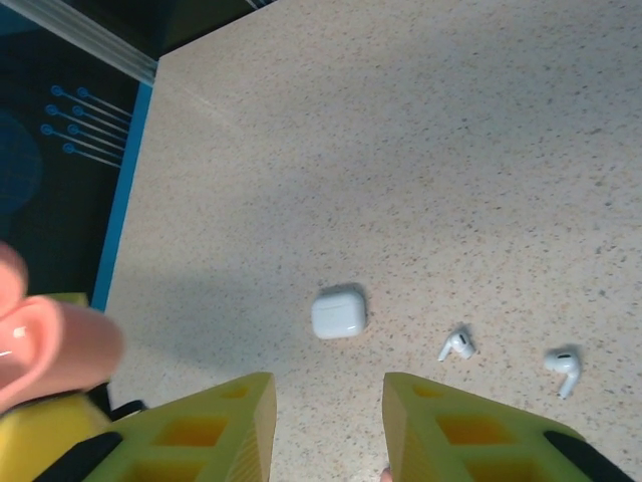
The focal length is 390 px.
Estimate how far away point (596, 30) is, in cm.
32.5
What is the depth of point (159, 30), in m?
0.70
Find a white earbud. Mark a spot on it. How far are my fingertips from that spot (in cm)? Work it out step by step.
Where the fingertips would meet: pixel (328, 391), depth ~ 9.3 cm
White earbud: pixel (457, 341), depth ~ 32.4 cm
Ahead = object depth - fingertip depth = 32.4 - 9.3 = 23.1 cm
Right of the fingertips ~ 11.1 cm
Down from the fingertips ~ 4.5 cm
Total distance = sqrt(ahead**2 + right**2 + down**2) = sqrt(23.1**2 + 11.1**2 + 4.5**2) = 26.0 cm
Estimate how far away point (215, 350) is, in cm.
50.4
